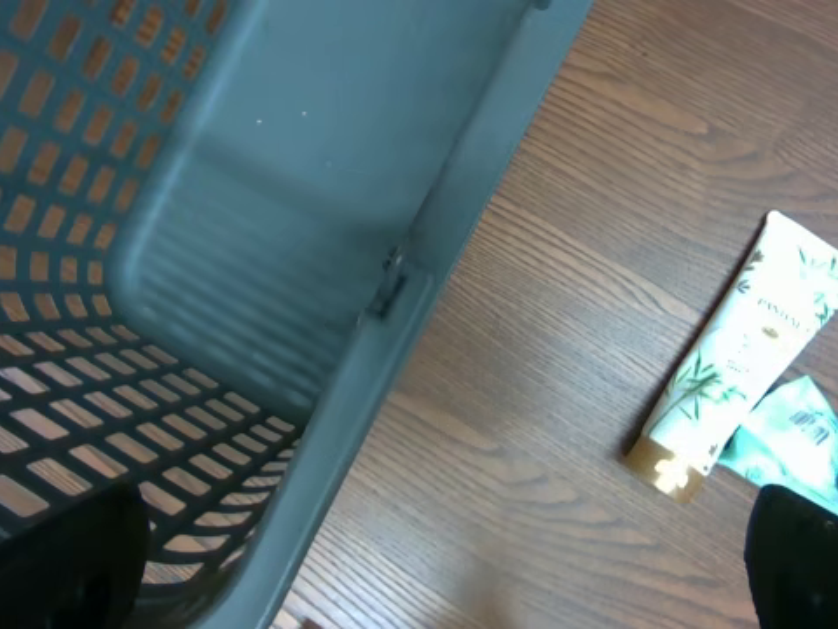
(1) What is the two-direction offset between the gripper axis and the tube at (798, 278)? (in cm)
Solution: Right: 24.9 centimeters and down: 7.6 centimeters
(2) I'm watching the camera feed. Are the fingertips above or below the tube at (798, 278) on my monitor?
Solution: Below
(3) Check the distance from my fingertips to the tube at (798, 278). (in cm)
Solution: 39.2 centimeters
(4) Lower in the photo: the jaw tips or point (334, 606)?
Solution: Point (334, 606)
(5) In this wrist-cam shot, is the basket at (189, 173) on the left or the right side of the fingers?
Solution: Left
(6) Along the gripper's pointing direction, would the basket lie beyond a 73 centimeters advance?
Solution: Nope
